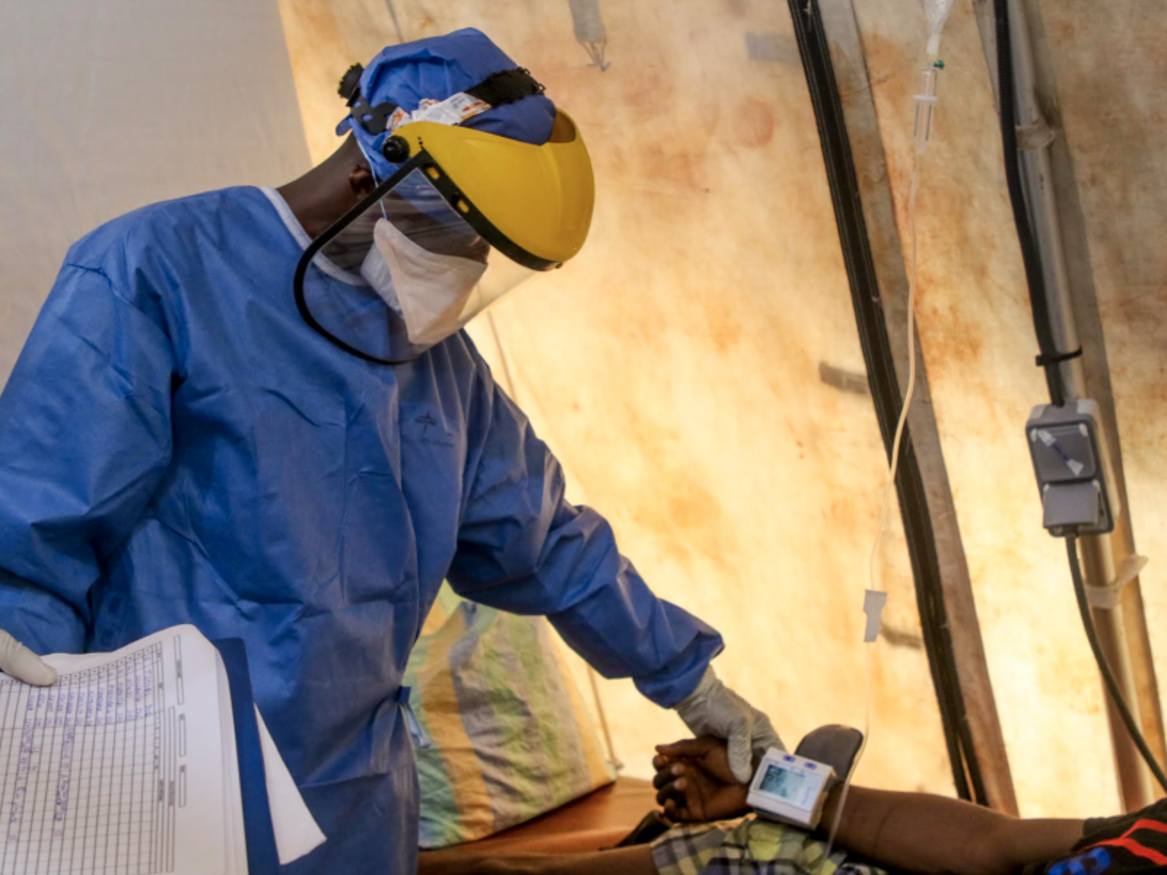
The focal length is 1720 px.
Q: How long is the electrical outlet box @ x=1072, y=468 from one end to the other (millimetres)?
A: About 151 millimetres
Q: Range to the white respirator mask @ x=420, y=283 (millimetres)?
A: About 1823 millimetres
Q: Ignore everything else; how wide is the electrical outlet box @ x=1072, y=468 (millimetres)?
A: About 85 millimetres
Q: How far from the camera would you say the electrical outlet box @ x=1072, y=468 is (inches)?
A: About 78.4 inches
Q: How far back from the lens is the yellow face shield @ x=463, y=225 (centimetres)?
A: About 176.8 centimetres
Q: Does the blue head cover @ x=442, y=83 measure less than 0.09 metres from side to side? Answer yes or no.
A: No
